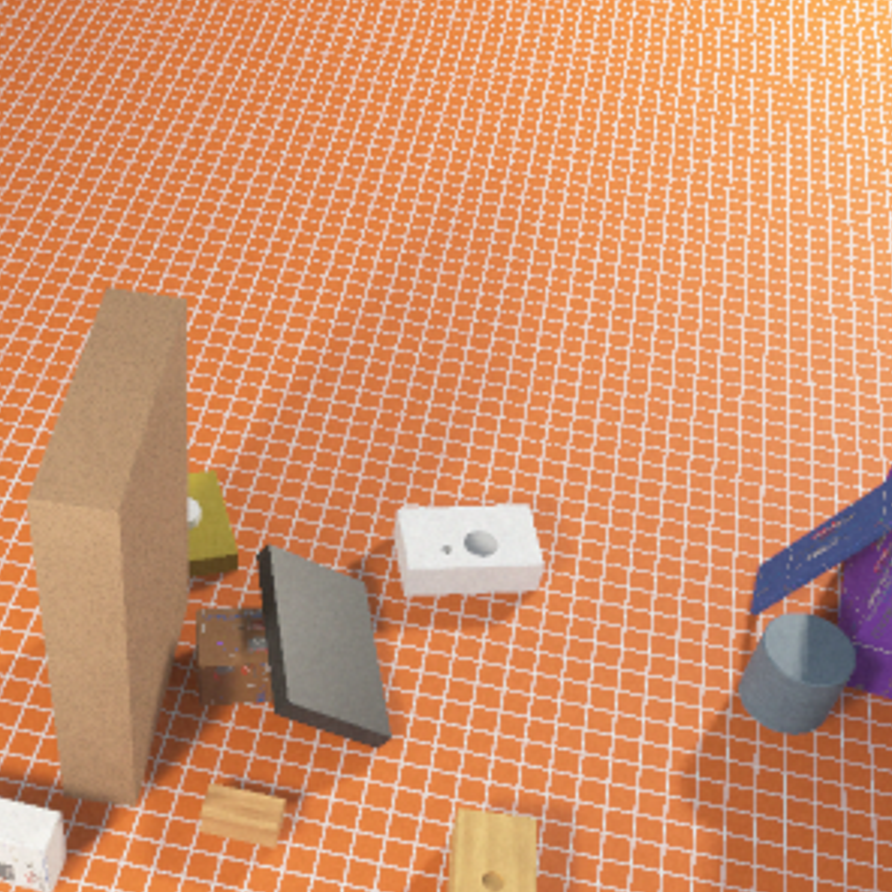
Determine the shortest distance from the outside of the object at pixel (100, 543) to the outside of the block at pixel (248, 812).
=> 40 millimetres
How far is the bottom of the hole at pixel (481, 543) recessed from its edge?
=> 18 millimetres
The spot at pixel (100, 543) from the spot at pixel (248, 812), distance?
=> 220 millimetres
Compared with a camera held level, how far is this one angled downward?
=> 43 degrees
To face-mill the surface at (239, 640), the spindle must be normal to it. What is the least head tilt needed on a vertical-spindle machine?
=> 0 degrees
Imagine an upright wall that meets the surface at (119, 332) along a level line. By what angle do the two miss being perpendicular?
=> 0 degrees
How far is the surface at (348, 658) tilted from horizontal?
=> 33 degrees
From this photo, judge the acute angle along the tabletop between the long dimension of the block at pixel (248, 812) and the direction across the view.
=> 9 degrees
